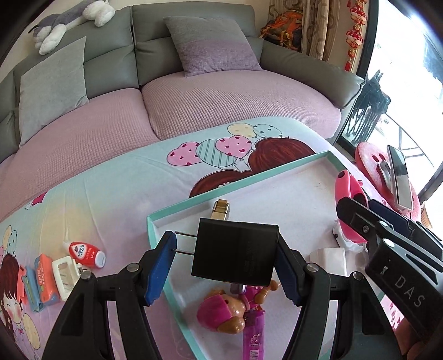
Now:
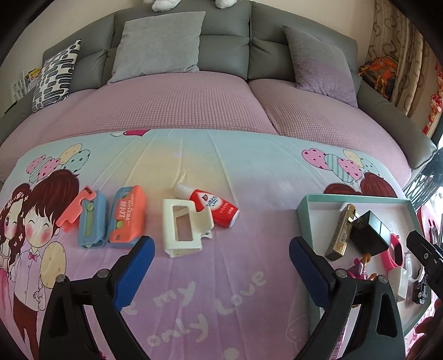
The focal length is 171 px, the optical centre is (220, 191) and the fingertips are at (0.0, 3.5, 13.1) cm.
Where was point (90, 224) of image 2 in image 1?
[31, 294]
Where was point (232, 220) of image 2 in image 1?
[96, 263]
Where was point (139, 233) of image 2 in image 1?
[53, 291]
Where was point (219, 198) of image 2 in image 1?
[85, 245]
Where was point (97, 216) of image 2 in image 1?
[32, 287]
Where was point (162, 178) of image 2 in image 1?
[56, 239]
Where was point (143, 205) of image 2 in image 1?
[49, 268]
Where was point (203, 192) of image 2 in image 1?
[75, 244]
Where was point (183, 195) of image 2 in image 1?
[67, 251]
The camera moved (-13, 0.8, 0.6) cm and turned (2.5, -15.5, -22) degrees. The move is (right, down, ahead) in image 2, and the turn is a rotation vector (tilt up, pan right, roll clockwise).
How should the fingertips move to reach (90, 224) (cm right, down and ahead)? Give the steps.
Match in image 1: (31, 294)
Lens distortion: too large to triangulate
Estimated depth ≈ 14.3 cm
Right of the camera ≈ -14.2 cm
Down from the camera ≈ 3.7 cm
From the fingertips = (right, down, depth) - fingertips = (-14.2, 3.7, 14.3) - (0.0, 3.5, 13.1) = (-14.2, 0.2, 1.2) cm
Between the fingers? no
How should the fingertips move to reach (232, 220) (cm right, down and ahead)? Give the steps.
Match in image 1: (96, 263)
Lens distortion: too large to triangulate
Estimated depth ≈ 16.7 cm
Right of the camera ≈ 1.1 cm
Down from the camera ≈ 3.0 cm
From the fingertips = (right, down, depth) - fingertips = (1.1, 3.0, 16.7) - (0.0, 3.5, 13.1) = (1.1, -0.5, 3.6) cm
Between the fingers? no
